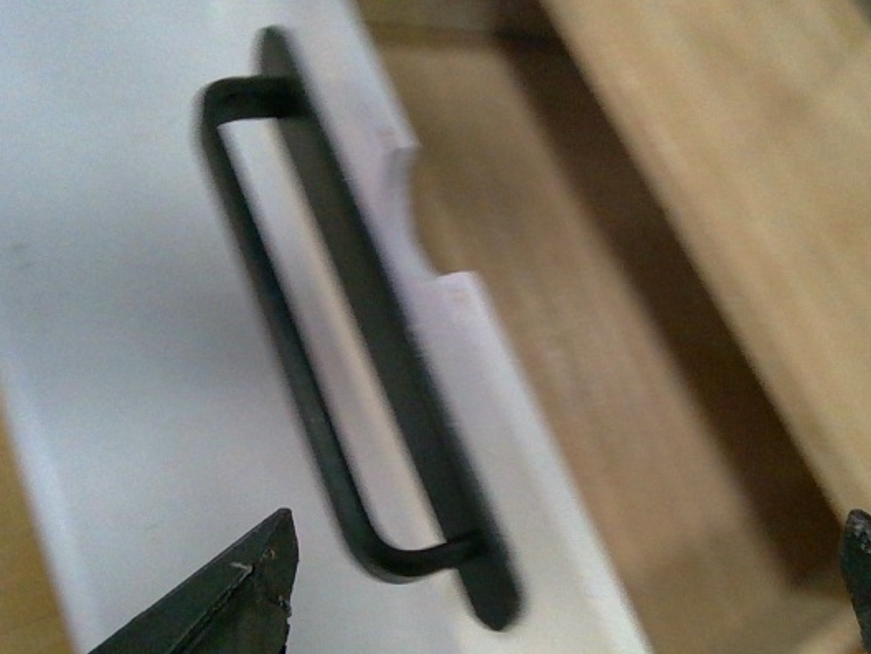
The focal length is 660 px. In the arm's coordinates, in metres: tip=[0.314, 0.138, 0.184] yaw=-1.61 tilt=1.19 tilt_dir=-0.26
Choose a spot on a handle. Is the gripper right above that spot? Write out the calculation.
Handle: pixel (306, 392)
Going straight down, the gripper lands at: (457, 587)
Gap right in the image ≈ -0.028 m
Gap up in the image ≈ 0.058 m
Image right, in the arm's axes = (cos(yaw), sin(yaw)) = (cos(-1.61), sin(-1.61)) = (-0.039, -0.999)
Image up, in the arm's axes = (-sin(yaw), cos(yaw)) = (0.999, -0.039)
Move = gap right × image right + gap up × image up = -0.028 × (-0.039, -0.999) + 0.058 × (0.999, -0.039) = (0.059, 0.026) m
Goal = tip + move = (0.314, 0.138) + (0.059, 0.026) = (0.373, 0.164) m
Distance to move = √(0.059² + 0.026²) = 0.064 m
Lined up (within 0.02 m)? 0.064 ≥ 0.02, so no
